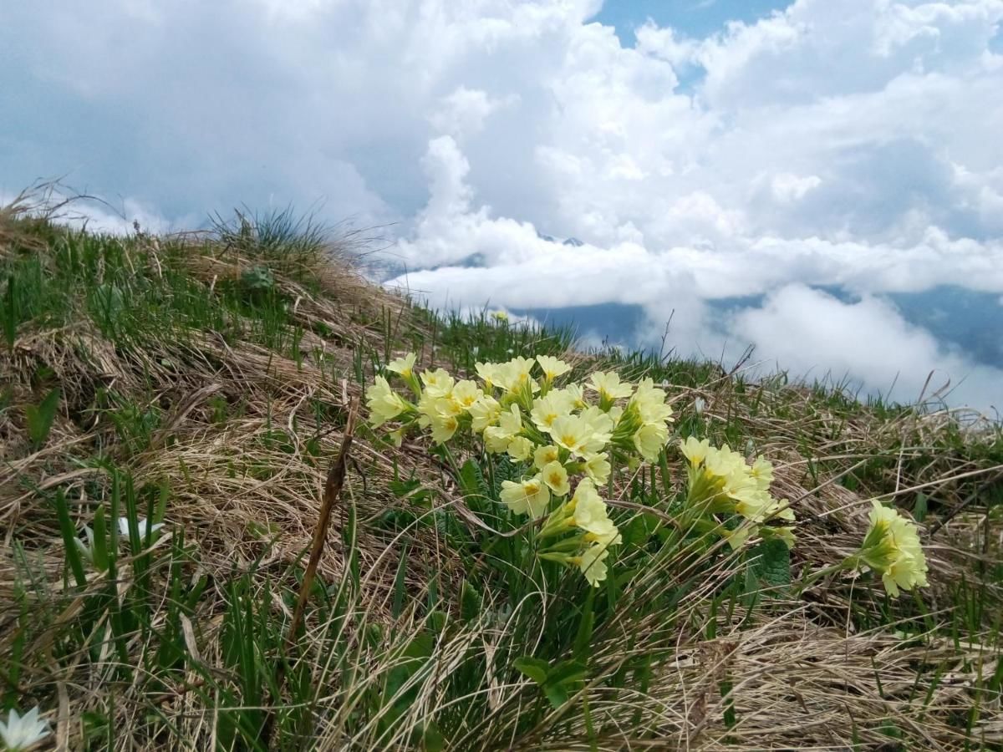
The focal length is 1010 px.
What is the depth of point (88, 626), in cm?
53.3
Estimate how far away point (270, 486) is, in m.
0.691
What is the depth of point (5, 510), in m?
0.633
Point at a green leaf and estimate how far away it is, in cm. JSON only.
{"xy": [69, 540], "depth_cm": 53.5}
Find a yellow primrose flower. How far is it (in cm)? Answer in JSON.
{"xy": [893, 551], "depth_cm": 56.6}
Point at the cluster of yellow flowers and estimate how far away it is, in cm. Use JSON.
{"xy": [587, 453], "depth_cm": 54.0}
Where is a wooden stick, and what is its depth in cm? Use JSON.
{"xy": [324, 518], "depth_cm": 48.1}
